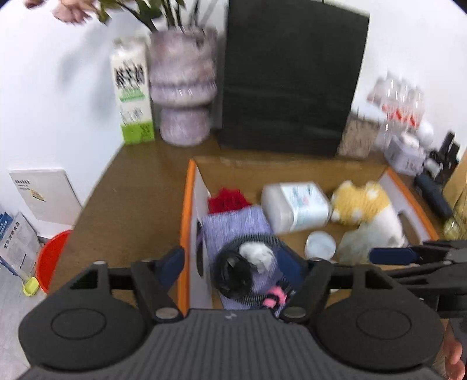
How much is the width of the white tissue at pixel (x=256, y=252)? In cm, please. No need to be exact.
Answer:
3 centimeters.
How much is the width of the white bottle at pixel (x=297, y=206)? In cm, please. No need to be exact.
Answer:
7 centimeters.
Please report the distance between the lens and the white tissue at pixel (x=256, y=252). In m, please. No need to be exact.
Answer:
0.24 meters.
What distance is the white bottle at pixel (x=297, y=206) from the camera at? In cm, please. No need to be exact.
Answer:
27 centimeters.
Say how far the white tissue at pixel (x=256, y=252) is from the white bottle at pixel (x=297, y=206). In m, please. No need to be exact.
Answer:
0.08 meters.
